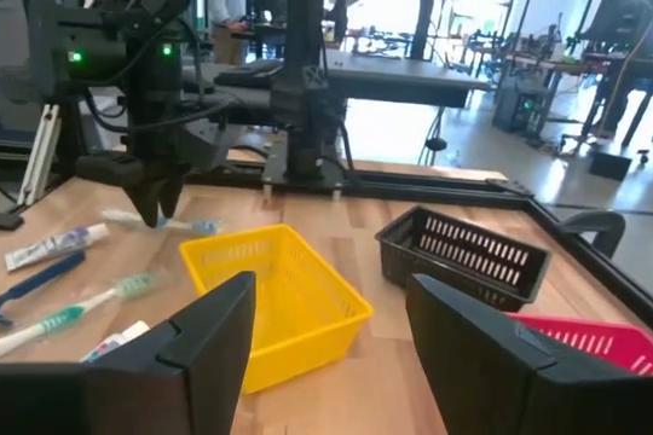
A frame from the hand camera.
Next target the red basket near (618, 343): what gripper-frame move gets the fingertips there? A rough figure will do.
Move the gripper 0.24 metres right, 0.14 metres down and 0.16 metres forward.
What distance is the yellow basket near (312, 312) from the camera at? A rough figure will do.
0.37 metres or so.
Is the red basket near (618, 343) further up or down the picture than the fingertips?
The red basket near (618, 343) is further down in the picture.
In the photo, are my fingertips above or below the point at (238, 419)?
In the photo, the fingertips are above the point at (238, 419).
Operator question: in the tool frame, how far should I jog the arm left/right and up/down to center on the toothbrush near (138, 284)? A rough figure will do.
Aligning the claw with the toothbrush near (138, 284) in the end effector's frame takes 0.17 metres left and 0.14 metres down.
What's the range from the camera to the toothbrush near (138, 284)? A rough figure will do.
I'd say 0.38 metres.
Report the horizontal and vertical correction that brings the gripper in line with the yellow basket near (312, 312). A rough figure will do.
0.00 metres left and 0.15 metres down should do it.
